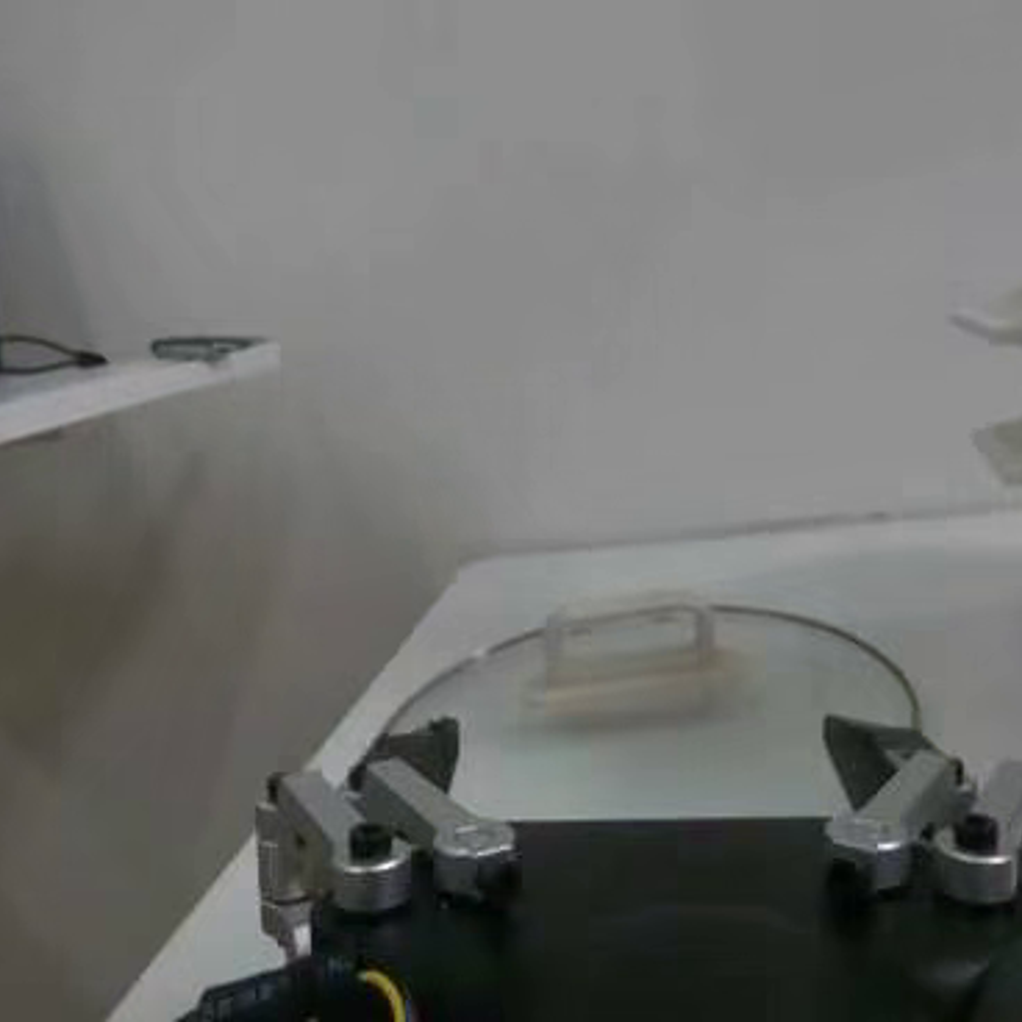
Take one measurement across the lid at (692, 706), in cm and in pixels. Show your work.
Actual size ≈ 28.9 cm
Opposite edges: (406, 706), (917, 706)
Apparent size = 917 − 406 = 511 px
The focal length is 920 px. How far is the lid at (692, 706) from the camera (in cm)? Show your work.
Depth = focal length × actual size / apparent size = 920 × 28.9 / 511 = 52.0 cm
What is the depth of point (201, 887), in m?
0.97
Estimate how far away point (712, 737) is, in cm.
46.3
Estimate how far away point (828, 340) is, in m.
0.72
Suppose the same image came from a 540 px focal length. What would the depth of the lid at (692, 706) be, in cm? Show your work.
Depth = focal length × actual size / apparent size = 540 × 28.9 / 511 = 30.5 cm
